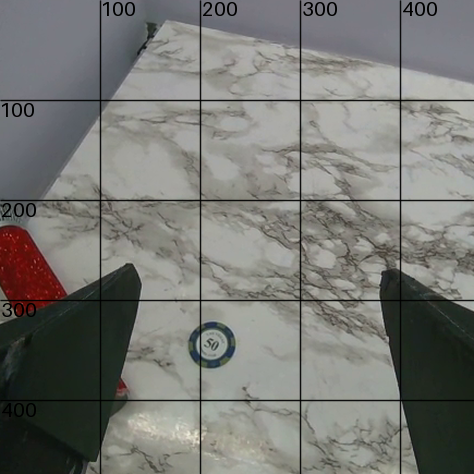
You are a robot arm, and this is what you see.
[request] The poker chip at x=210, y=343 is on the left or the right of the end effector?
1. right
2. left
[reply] 2
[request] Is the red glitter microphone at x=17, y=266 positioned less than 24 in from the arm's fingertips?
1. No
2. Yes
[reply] 2
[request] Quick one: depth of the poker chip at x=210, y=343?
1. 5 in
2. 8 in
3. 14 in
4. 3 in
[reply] 3
